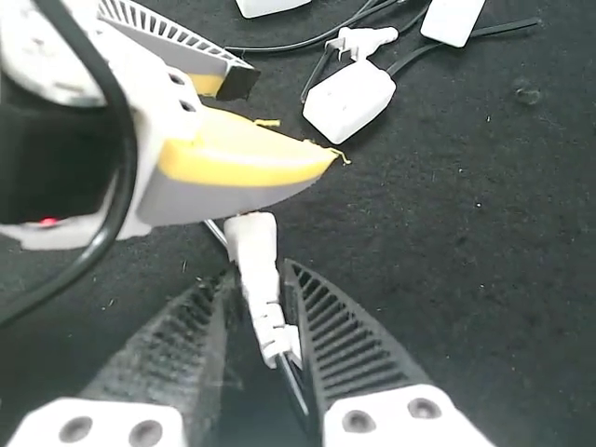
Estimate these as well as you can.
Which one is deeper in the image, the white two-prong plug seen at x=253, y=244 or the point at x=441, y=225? Looks like the point at x=441, y=225.
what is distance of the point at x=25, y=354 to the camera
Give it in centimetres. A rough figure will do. Looks like 18 centimetres.
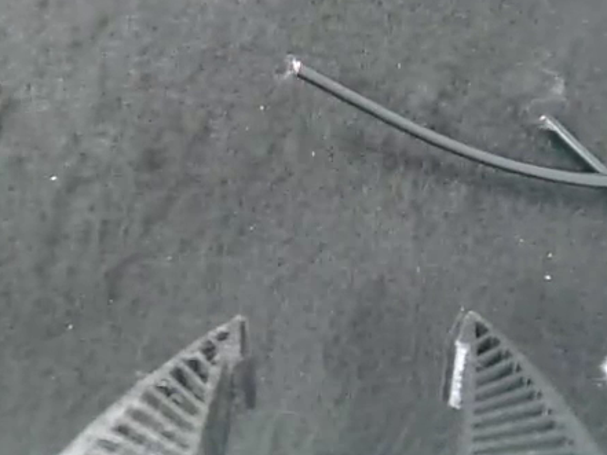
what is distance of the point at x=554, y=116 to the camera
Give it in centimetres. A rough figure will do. Looks like 16 centimetres.
